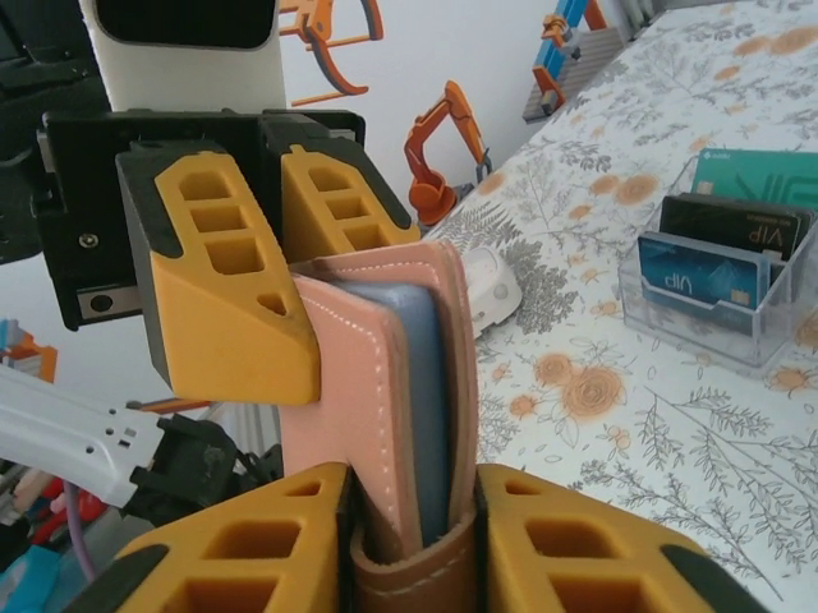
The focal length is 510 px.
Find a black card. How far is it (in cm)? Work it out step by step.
Location: (773, 230)
Edges: (732, 246), (740, 201)
Size in the image = √((740 - 732)² + (246 - 201)²) = 46 px
True size ≈ 2.8 cm
Depth = focal length × true size / size in the image = 510 × 2.8 / 46 = 31.0 cm
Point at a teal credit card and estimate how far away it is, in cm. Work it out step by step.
Location: (782, 178)
Edges: (754, 200), (761, 151)
Size in the image = √((761 - 754)² + (200 - 151)²) = 49 px
True size ≈ 3.2 cm
Depth = focal length × true size / size in the image = 510 × 3.2 / 49 = 33.3 cm
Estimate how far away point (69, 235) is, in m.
0.135
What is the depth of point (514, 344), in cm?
45.1
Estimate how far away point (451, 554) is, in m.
0.070
